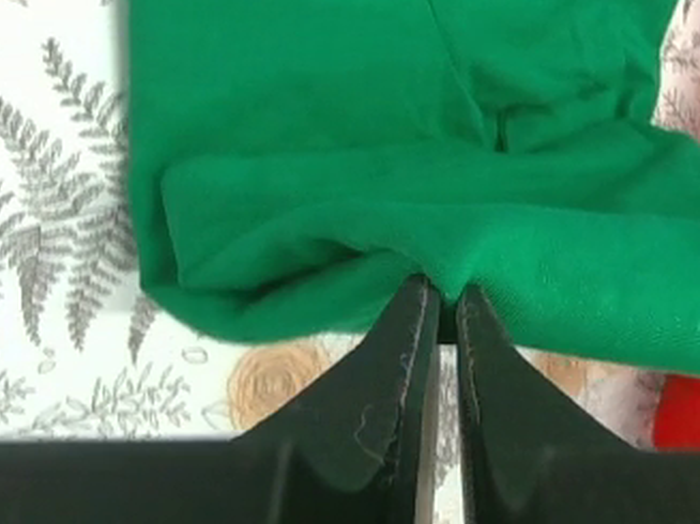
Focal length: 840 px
Q: Pixel (118,125) — depth? Use cm.
A: ~25.8 cm
Q: Of the two, pixel (144,328) and pixel (617,93), which one is farther back?
A: Pixel (617,93)
Q: Please tell me the depth of pixel (454,101) as seen from the camera. Use cm.
A: ~30.2 cm
Q: the depth at pixel (653,18)? Use cm.
A: ~34.3 cm
Q: Need depth of pixel (7,161) from the camera. Use cm.
A: ~24.5 cm
